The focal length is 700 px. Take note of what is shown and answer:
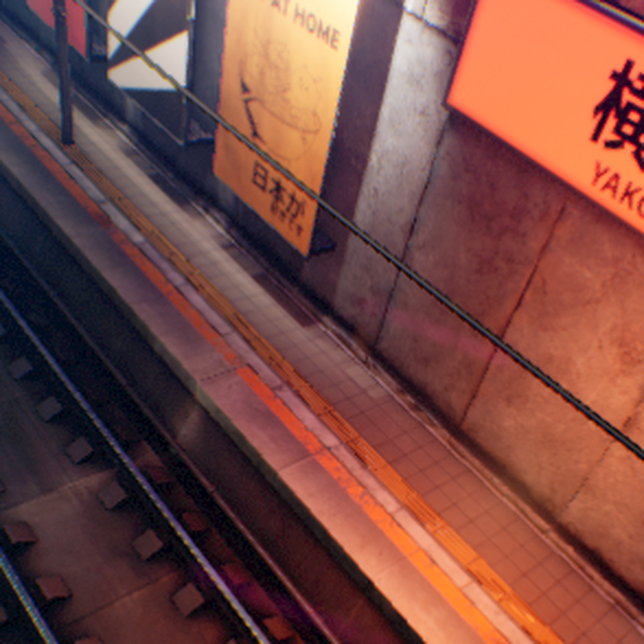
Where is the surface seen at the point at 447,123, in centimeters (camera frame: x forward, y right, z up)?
(937, 163, 240)

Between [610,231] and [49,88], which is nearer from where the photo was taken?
[610,231]

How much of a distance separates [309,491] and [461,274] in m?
3.59

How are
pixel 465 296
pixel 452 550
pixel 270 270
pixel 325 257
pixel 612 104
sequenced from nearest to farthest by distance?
pixel 612 104, pixel 452 550, pixel 465 296, pixel 325 257, pixel 270 270

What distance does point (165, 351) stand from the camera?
11115 mm

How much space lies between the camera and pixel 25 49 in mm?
18498

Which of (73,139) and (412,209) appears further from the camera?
(73,139)

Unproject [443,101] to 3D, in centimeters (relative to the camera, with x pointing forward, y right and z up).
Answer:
(916, 153, 259)

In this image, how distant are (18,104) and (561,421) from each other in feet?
43.3

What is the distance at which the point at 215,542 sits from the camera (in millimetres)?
9713

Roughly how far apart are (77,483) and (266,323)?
391 cm

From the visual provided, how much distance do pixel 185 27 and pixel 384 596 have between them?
9314 millimetres

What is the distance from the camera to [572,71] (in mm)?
7723

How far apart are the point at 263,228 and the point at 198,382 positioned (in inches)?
146

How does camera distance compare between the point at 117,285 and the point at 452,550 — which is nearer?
the point at 452,550

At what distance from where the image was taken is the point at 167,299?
12.0 meters

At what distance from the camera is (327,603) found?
29.1 feet

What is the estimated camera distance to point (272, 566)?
9.26 meters

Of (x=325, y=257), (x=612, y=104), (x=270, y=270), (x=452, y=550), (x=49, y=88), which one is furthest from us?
(x=49, y=88)

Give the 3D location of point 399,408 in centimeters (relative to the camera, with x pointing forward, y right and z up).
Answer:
(1089, 124, -141)

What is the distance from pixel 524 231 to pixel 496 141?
1.09 meters

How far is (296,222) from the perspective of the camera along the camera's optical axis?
11.2 metres

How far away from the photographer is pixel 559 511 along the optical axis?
9198 millimetres
